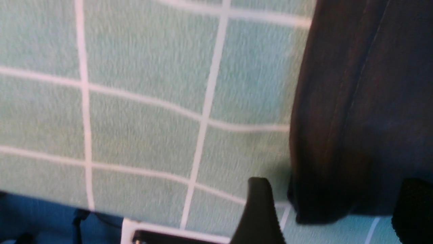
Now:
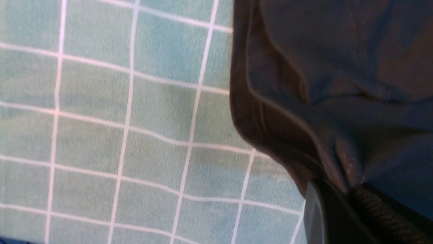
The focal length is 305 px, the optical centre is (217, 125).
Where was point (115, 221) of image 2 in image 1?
[94, 162]
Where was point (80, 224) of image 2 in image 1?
[37, 164]
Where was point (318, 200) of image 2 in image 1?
on the gripper
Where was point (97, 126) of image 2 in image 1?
out of view
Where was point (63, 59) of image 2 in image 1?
out of view
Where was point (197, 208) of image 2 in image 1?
[234, 145]
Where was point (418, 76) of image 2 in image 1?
out of view
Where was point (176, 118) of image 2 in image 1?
out of view
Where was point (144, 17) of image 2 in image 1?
out of view
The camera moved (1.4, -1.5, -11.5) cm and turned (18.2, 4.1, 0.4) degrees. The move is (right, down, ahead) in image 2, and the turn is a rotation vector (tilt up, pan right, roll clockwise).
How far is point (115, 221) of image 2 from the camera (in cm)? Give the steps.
In image 1: (94, 162)
Lens distortion: small
Without the rotation = (94, 162) rotated by (-18.2, -4.1, -0.4) degrees = (55, 272)
Parallax in x = 55 − 115 = -60 px
Pixels from centre = 55 − 217 = -162 px
Depth = (focal length × move right − pixels from centre × move ahead) / parallax = (305 × 1.4 − (-162) × (-11.5)) / (-60) = (427 − 1863) / (-60) = -1436 / (-60) = 23.9 cm
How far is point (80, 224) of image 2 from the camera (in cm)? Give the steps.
In image 1: (37, 164)
Lens distortion: small
Without the rotation = (37, 164) rotated by (-18.2, -4.1, -0.4) degrees = (-14, 277)
Parallax in x = -14 − 80 = -94 px
Pixels from centre = -14 − 217 = -231 px
Depth = (focal length × move right − pixels from centre × move ahead) / parallax = (305 × 1.4 − (-231) × (-11.5)) / (-94) = (427 − 2656.5) / (-94) = -2229.5 / (-94) = 23.7 cm
